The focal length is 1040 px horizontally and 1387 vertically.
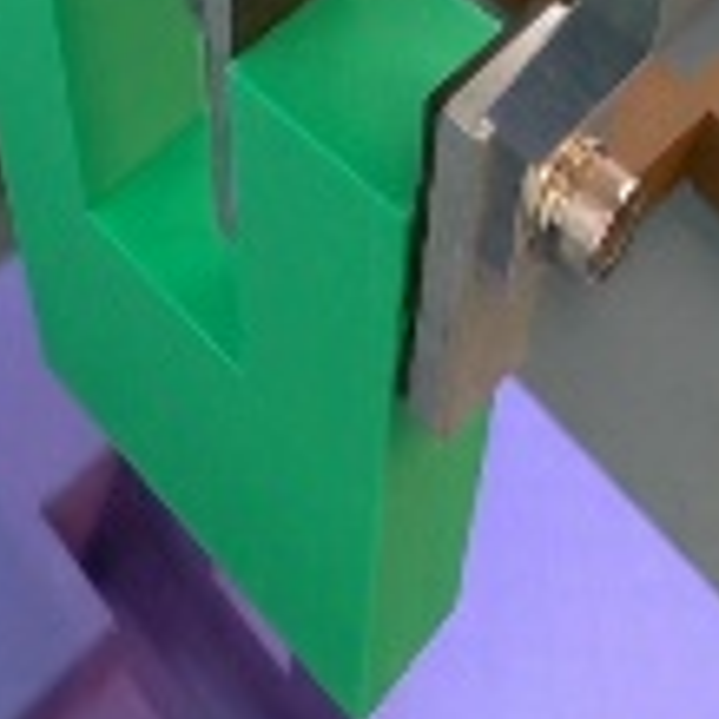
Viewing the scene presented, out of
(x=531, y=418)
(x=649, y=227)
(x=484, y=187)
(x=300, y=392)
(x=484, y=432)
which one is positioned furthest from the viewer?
(x=649, y=227)

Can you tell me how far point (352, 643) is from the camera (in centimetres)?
18.1

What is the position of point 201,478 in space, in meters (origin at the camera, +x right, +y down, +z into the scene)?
(-0.031, 0.017, 0.198)

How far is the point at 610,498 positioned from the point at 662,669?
0.140 feet

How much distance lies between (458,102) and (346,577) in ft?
0.247

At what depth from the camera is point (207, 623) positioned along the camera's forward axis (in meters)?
0.316

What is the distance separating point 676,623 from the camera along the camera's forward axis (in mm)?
291

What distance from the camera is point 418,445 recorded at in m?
0.158

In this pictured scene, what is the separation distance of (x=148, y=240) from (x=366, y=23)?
6.0cm

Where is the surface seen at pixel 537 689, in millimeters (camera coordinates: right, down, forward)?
(48, 67, 276)

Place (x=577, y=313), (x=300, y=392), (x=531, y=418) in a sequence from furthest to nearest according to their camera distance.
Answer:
(x=577, y=313) > (x=531, y=418) > (x=300, y=392)

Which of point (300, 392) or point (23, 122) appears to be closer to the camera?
point (300, 392)

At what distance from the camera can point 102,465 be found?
0.975ft

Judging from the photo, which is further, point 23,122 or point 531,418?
point 531,418

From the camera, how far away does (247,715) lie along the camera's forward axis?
306 millimetres

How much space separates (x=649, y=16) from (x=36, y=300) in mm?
151

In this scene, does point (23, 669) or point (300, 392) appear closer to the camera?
point (300, 392)

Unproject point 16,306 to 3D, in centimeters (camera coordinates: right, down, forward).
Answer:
(-10.5, -1.2, 31.4)

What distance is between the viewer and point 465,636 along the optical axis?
0.281 m

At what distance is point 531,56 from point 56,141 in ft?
0.318

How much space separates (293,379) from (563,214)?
55 mm

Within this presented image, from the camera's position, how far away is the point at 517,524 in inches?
11.84

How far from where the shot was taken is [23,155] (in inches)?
7.69
